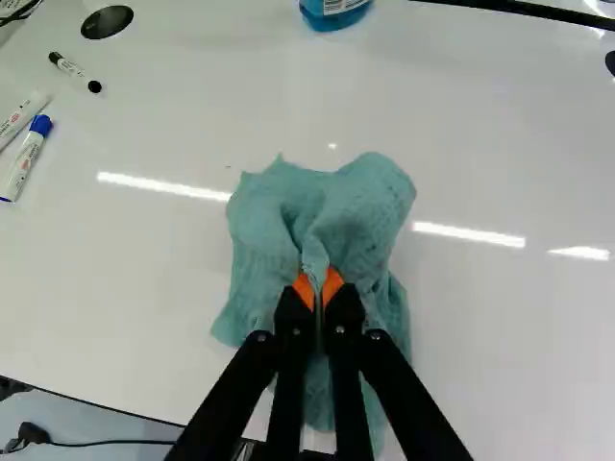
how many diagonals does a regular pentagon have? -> a regular pentagon has five diagonals.
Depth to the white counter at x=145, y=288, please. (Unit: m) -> Roughly 0.224 metres.
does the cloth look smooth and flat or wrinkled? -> wrinkled and bunched up
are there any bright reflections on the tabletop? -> yes, bright streaks of light
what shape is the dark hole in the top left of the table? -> it's round, looking like an oval from this angle.
